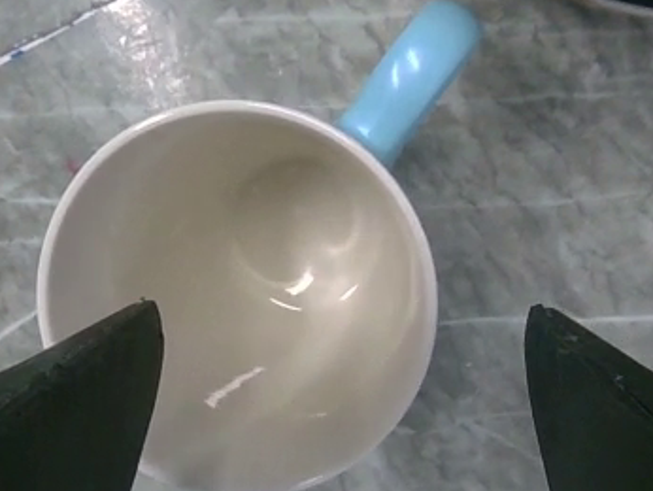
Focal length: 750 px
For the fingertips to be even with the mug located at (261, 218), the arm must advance 8 centimeters.
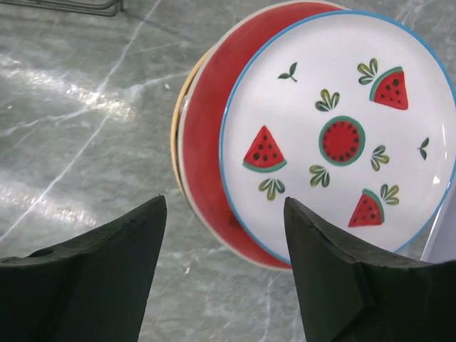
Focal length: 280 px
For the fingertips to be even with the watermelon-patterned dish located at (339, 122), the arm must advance 10 centimeters.
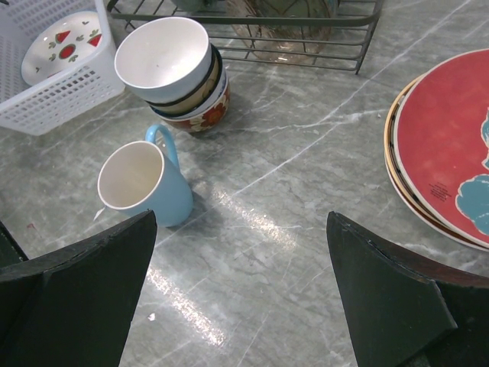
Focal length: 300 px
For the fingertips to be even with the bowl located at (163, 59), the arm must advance 29 centimeters.
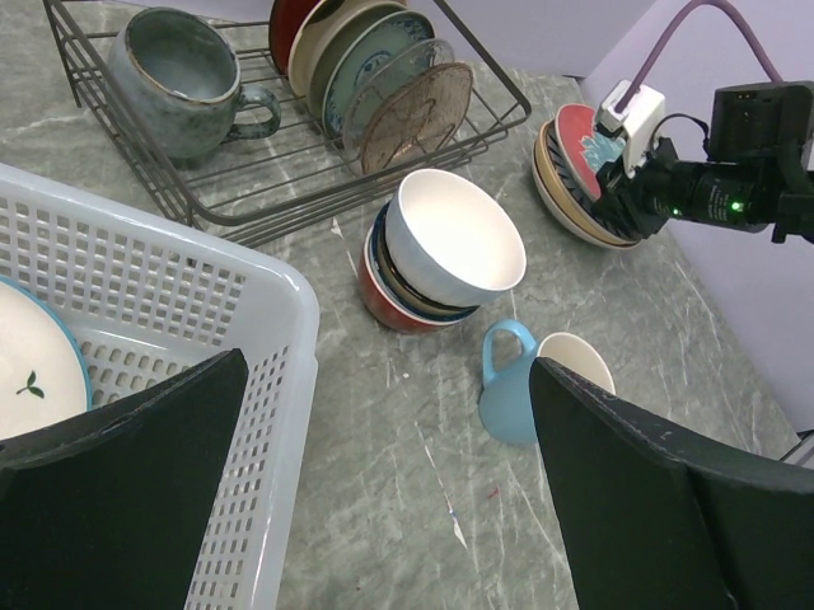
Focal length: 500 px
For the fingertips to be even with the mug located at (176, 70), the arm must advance 31 centimeters.
